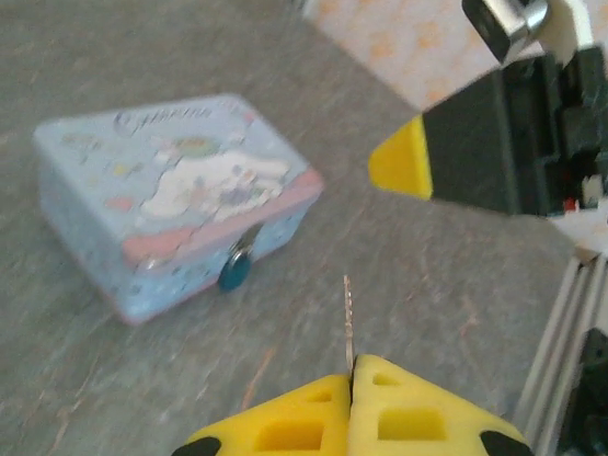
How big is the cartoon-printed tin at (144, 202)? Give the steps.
Physical size ≈ 18.8 cm
Edges: (58, 235), (292, 148)
Apparent size = √((292 - 58)² + (235 - 148)²) = 250 px
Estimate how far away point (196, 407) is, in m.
0.28
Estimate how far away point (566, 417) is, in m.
0.42
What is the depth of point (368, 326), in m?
0.39
